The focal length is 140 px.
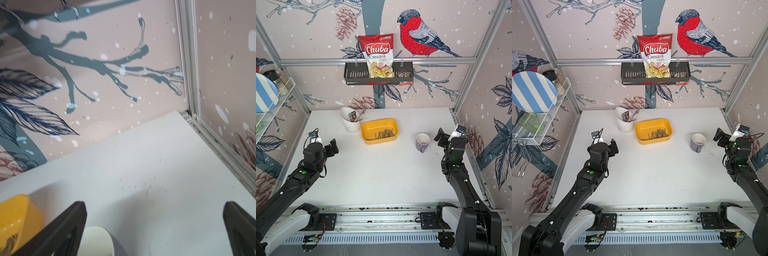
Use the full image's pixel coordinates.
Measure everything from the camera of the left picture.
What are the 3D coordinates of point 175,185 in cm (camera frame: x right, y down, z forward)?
(11.3, 12.6, 32.6)

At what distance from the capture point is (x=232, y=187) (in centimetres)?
27.3

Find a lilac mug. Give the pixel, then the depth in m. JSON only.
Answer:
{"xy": [97, 242], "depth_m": 0.215}

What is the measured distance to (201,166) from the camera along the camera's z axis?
334 mm

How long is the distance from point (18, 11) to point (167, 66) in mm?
411

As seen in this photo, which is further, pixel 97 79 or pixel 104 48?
pixel 97 79

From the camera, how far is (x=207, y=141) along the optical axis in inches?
16.40

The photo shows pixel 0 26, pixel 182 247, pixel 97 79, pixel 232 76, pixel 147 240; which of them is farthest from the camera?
pixel 97 79

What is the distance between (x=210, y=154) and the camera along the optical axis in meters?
0.347

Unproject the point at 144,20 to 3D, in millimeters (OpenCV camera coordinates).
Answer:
(52, -300, 423)

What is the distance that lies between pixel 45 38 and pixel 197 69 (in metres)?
0.447

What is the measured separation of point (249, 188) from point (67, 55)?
0.583 metres

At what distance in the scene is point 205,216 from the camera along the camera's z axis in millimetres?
256

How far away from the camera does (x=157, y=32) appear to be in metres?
0.442

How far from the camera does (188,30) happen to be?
398 mm

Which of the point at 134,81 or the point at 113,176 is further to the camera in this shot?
the point at 134,81

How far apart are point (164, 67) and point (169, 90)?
0.084m

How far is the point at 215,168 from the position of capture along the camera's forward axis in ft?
1.039
